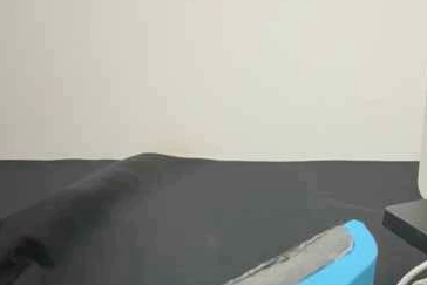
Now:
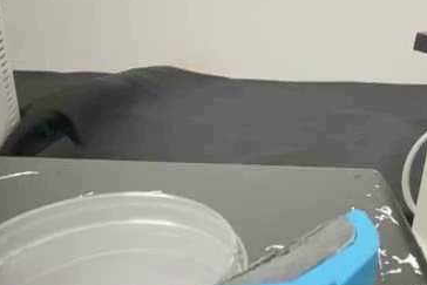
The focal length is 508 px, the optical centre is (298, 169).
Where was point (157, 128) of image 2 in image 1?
[131, 253]
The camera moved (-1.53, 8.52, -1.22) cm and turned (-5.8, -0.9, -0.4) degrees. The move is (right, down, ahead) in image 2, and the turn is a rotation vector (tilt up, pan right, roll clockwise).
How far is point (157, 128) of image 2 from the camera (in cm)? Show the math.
In image 1: (131, 253)
Lens distortion: small
Without the rotation = (131, 253) rotated by (5.8, 0.9, 0.4) degrees = (141, 199)
Parallax in y = 199 - 128 = 71 px
Pixels from centre = 199 - 169 = 30 px
Depth = (focal length * move down - pixels from centre * move ahead) / parallax = (508 * 8.52 - 30 * (-1.22)) / 71 = (4328.16 - (-36.6)) / 71 = 4364.76 / 71 = 61.5 cm
